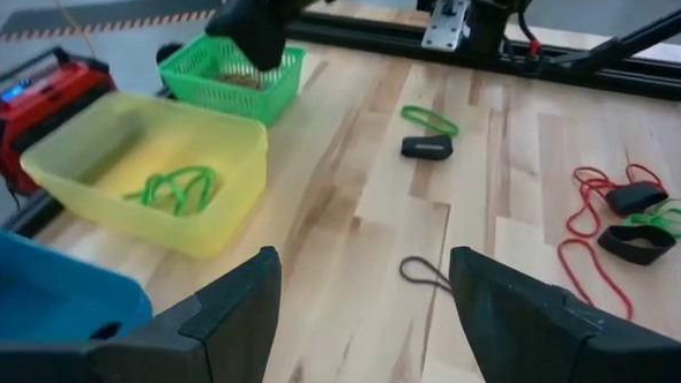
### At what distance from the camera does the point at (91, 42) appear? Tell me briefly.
Maybe 238.7 centimetres.

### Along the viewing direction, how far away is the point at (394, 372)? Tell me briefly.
About 26.3 centimetres from the camera.

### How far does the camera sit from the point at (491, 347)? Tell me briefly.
8.4 centimetres or so.

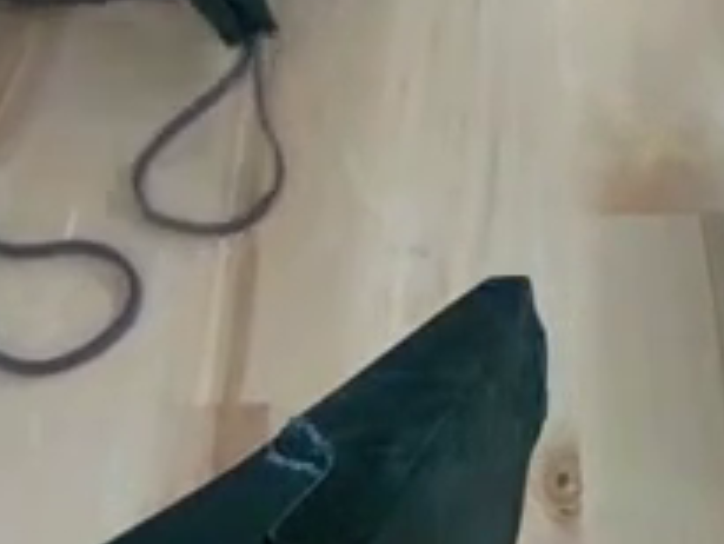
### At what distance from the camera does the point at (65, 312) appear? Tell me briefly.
Maybe 27.7 centimetres.

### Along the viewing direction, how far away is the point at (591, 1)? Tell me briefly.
About 31.3 centimetres from the camera.

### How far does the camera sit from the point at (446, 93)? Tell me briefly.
30.1 centimetres or so.

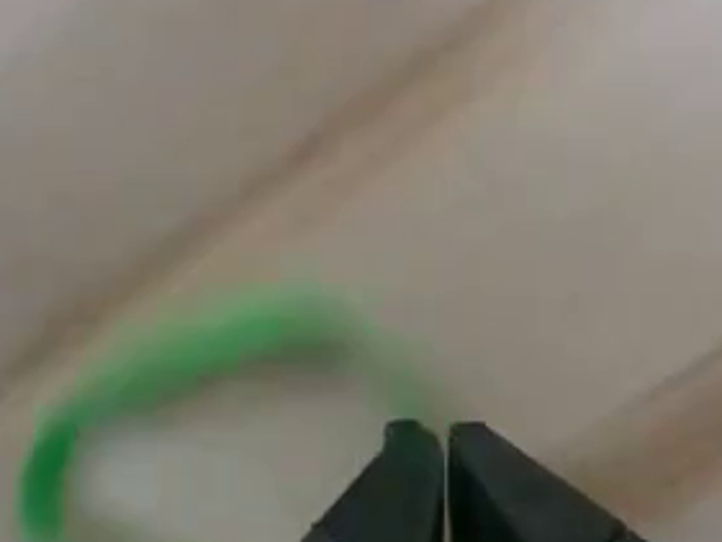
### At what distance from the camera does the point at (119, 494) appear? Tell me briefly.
Maybe 11.7 centimetres.

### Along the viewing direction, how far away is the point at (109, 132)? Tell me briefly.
About 10.6 centimetres from the camera.

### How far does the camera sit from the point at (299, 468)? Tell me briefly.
11.6 centimetres or so.

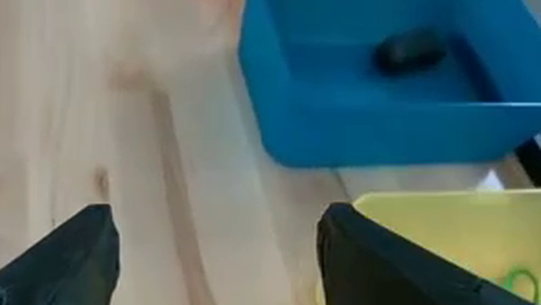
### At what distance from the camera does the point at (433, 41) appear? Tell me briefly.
Maybe 44.5 centimetres.

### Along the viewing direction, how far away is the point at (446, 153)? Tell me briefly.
About 38.8 centimetres from the camera.

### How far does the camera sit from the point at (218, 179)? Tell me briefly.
34.6 centimetres or so.

